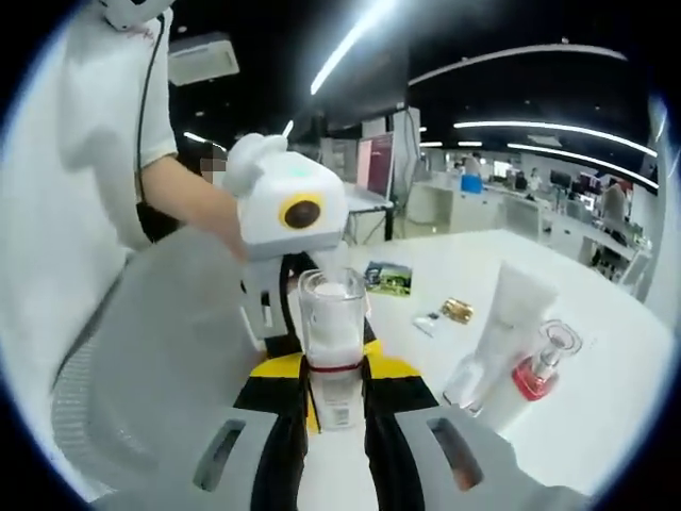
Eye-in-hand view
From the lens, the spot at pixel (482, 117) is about 339.4 cm away.
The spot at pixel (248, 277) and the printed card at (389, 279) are 41.7 cm apart.
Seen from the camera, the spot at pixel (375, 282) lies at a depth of 51.0 cm.
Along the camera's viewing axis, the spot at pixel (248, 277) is 15.3 cm out.
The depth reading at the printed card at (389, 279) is 52.3 cm.
